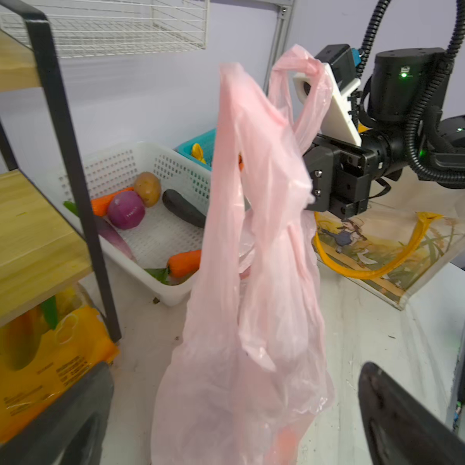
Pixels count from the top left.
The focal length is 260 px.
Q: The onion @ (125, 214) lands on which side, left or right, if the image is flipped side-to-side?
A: right
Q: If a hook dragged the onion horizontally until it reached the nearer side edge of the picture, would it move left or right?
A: left
